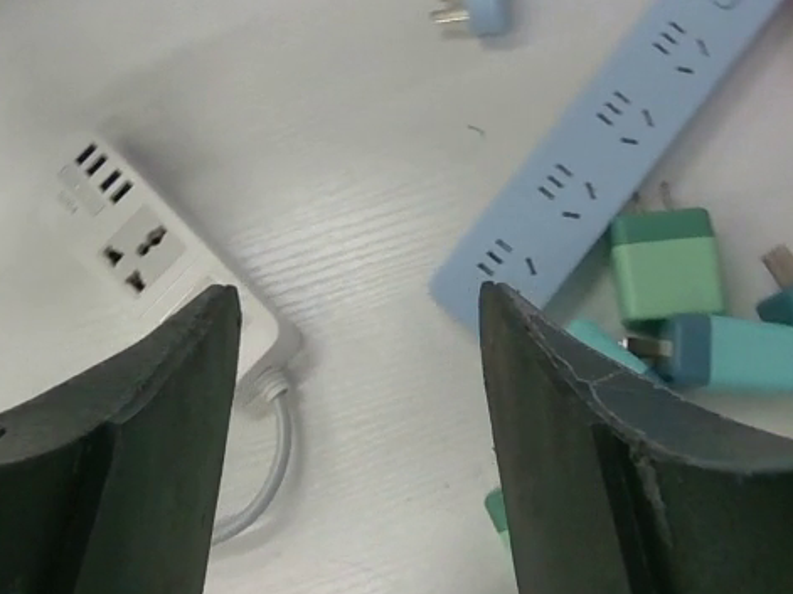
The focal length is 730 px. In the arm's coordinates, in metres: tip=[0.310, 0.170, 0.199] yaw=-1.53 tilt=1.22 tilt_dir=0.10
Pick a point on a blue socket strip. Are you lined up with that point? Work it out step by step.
Blue socket strip: at (613, 128)
Where the gripper would land if it went straight down: (432, 386)
Gap right in the image: about 0.084 m
Gap up in the image: about 0.104 m
Image right, in the arm's axes = (cos(yaw), sin(yaw)) = (cos(-1.53), sin(-1.53)) = (0.041, -0.999)
Image up, in the arm's axes = (-sin(yaw), cos(yaw)) = (0.999, 0.041)
Move = gap right * image right + gap up * image up = 0.084 * (0.041, -0.999) + 0.104 * (0.999, 0.041) = (0.107, -0.080) m
Target = tip + move = (0.310, 0.170) + (0.107, -0.080) = (0.417, 0.090) m
Distance to move = sqrt(0.107^2 + (-0.080)^2) = 0.134 m
Lined up (within 0.02 m)? 0.134 >= 0.02, so no
